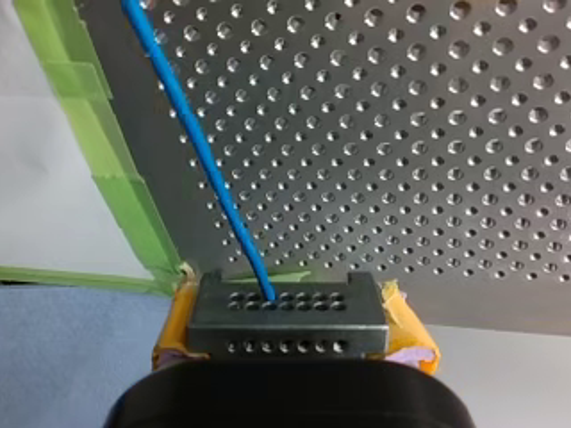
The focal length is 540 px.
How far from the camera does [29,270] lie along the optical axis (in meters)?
0.547

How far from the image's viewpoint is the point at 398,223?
366mm

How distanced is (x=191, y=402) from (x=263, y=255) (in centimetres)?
34.7

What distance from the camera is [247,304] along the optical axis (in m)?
0.114

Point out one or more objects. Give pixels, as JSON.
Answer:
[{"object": "cable", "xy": [202, 150]}]

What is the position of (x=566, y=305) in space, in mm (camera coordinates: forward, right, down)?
(383, 199, 65)

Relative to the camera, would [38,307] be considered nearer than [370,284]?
No

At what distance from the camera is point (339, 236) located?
15.43 inches

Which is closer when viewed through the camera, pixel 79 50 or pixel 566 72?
pixel 566 72

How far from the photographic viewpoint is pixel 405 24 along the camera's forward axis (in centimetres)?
26.9

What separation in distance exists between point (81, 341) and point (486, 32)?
1.690ft

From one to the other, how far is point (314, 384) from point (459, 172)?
27.0 cm

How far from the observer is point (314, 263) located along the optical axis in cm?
41.7

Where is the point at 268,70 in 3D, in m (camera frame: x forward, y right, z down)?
(0.305, -0.010, -0.081)

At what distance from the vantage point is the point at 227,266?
44.7cm

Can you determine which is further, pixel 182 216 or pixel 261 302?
pixel 182 216

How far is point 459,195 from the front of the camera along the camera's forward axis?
0.340 m

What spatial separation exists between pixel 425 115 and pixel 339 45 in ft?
0.203
